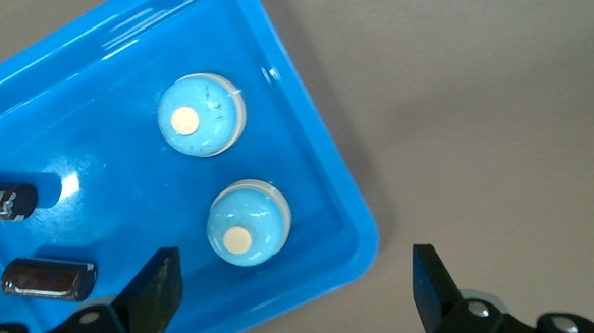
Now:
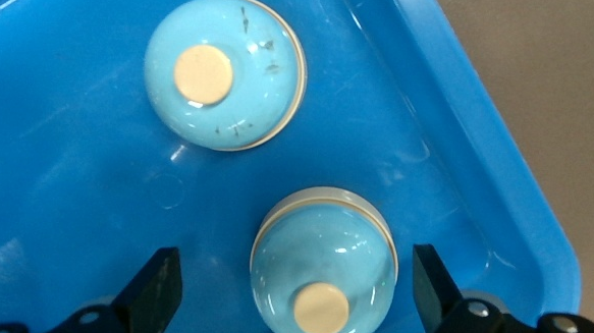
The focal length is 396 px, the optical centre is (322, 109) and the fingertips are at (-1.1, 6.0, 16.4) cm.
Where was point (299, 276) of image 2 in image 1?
[229, 223]
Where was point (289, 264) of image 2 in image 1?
[225, 217]
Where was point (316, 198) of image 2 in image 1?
[245, 185]
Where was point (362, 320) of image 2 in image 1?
[261, 249]
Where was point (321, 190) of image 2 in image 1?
[250, 181]
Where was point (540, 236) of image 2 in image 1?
[357, 214]
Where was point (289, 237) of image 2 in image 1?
[227, 204]
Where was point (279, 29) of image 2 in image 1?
[226, 96]
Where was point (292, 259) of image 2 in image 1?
[227, 215]
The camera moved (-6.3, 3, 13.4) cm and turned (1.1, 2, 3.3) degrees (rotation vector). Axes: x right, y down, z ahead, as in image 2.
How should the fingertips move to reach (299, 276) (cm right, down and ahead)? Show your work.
In image 1: (229, 223)
Lens distortion: small
With the camera's turn undone = (229, 223) rotated by (-1.1, -2, -3.3) degrees = (221, 238)
Parallax in x = 221 - 299 = -78 px
Pixels from centre = 221 - 322 = -101 px
Depth = (focal length · move right - pixels from centre · move ahead) / parallax = (396 · (-6.3) - (-101) · 13.4) / (-78) = (-2494.8 - (-1353.4)) / (-78) = -1141.4 / (-78) = 14.6 cm
Right of the camera = (x - centre x) · depth / focal length = (299 - 322) · 14.6 / 396 = -0.8 cm
Down from the camera = (y - centre y) · depth / focal length = (276 - 109) · 14.6 / 396 = 6.2 cm
From the fingertips = (right, down, depth) - fingertips = (-0.8, 6.2, 14.6) - (-1.1, 6.0, 16.4) = (0.3, 0.2, -1.8) cm
Would closing now pinch that exact spot? yes
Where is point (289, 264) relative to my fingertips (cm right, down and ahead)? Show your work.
In image 1: (225, 217)
Lens distortion: small
With the camera's turn undone = (225, 217) rotated by (-1.1, -2, -3.3) degrees = (216, 232)
Parallax in x = 216 - 289 = -73 px
Pixels from centre = 216 - 322 = -106 px
Depth = (focal length · move right - pixels from centre · move ahead) / parallax = (396 · (-6.3) - (-106) · 13.4) / (-73) = (-2494.8 - (-1420.4)) / (-73) = -1074.4 / (-73) = 14.7 cm
Right of the camera = (x - centre x) · depth / focal length = (289 - 322) · 14.7 / 396 = -1.2 cm
Down from the camera = (y - centre y) · depth / focal length = (264 - 109) · 14.7 / 396 = 5.8 cm
From the fingertips = (right, down, depth) - fingertips = (-1.2, 5.8, 14.7) - (-1.1, 6.0, 16.4) = (-0.1, -0.2, -1.7) cm
Would closing now pinch that exact spot? yes
